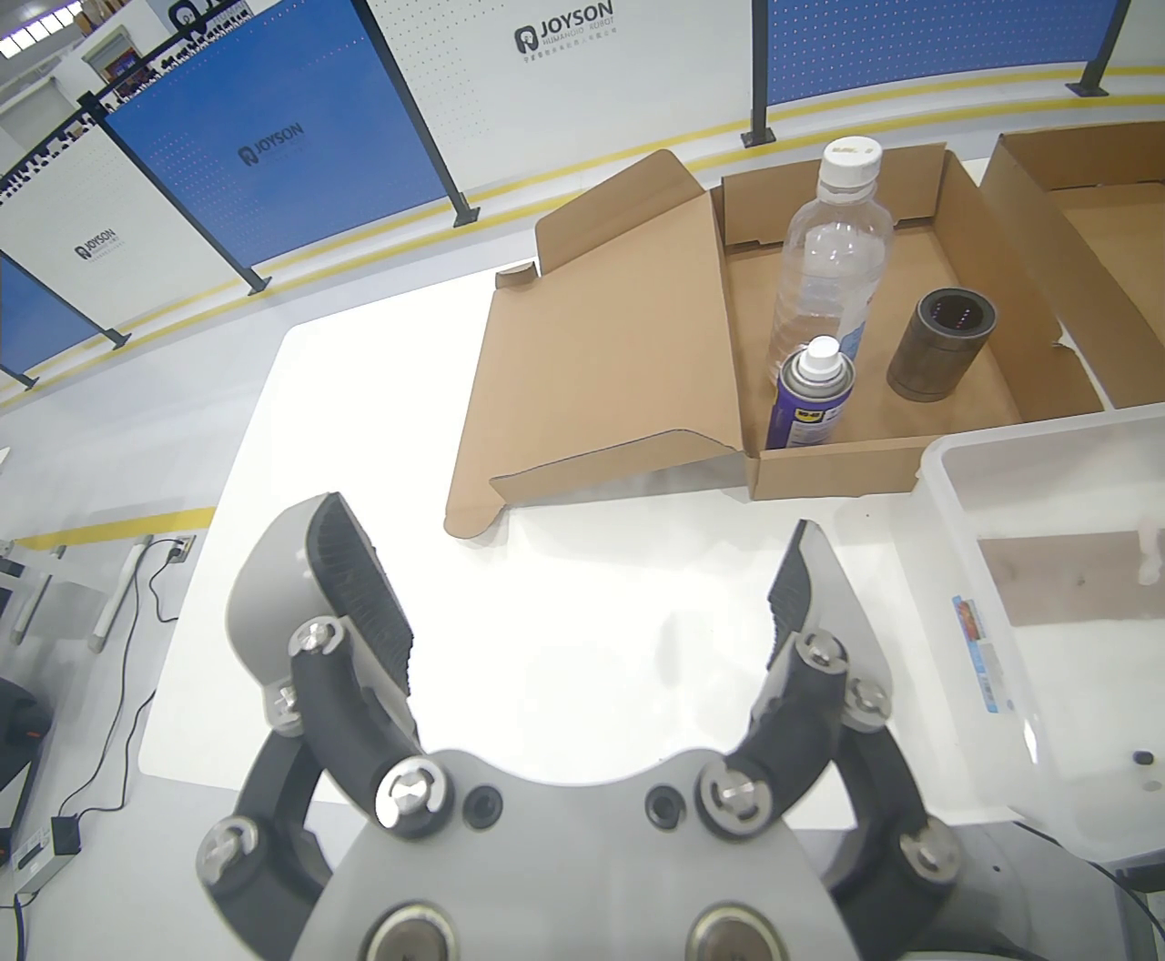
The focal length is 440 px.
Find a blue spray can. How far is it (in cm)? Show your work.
Position in the image: (811, 396)
Edge pixels: (778, 388), (846, 402)
Apparent span = √((846 - 778)² + (402 - 388)²) = 69 px
Physical span ≈ 4.1 cm
Distance from the camera = focal length · physical span / apparent span = 440 · 4.1 / 69 = 26.1 cm
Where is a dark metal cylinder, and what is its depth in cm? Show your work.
Position in the image: (941, 345)
Edge pixels: (907, 325), (971, 363)
Apparent span = √((971 - 907)² + (363 - 325)²) = 74 px
Physical span ≈ 5.2 cm
Distance from the camera = focal length · physical span / apparent span = 440 · 5.2 / 74 = 30.9 cm
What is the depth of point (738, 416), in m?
0.300
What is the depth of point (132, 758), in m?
1.254
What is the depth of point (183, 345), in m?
2.587
